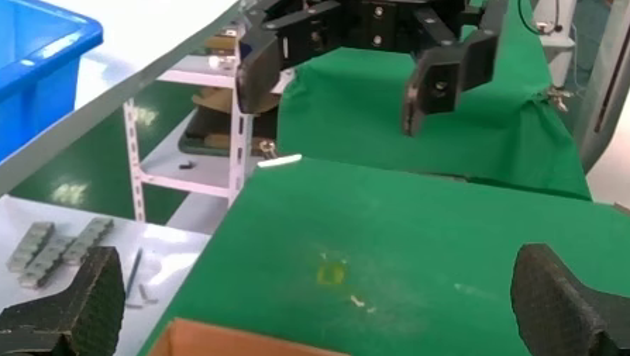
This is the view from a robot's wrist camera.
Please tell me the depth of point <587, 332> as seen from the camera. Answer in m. 0.119 meters
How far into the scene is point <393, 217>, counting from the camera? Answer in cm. 86.1 centimeters
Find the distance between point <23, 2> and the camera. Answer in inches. 16.9 inches
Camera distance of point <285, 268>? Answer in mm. 738 millimeters
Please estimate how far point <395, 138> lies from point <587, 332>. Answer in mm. 1335 millimeters
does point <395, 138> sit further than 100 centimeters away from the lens yes
